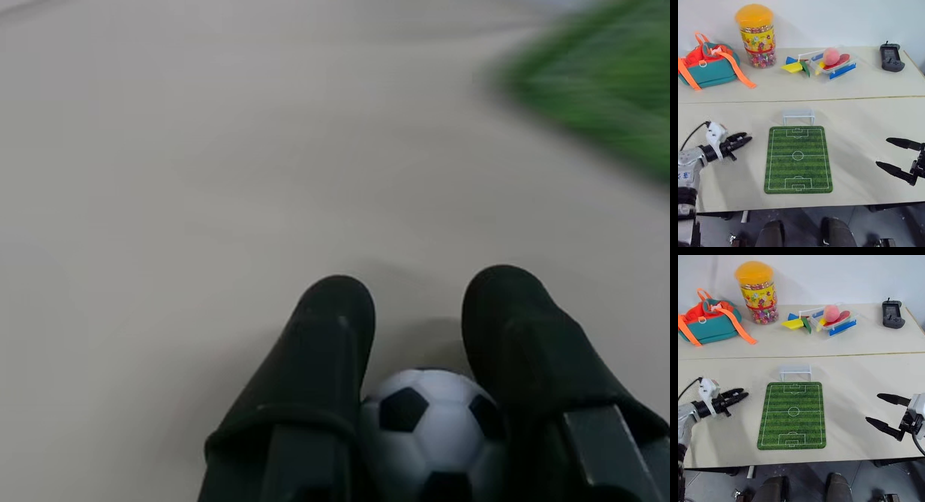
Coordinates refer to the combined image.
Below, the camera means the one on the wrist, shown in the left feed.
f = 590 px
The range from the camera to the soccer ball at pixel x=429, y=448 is 6.9 cm.
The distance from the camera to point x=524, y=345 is 6.9 cm.
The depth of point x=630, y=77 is 15.7 cm.
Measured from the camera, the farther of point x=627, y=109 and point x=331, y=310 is point x=627, y=109.
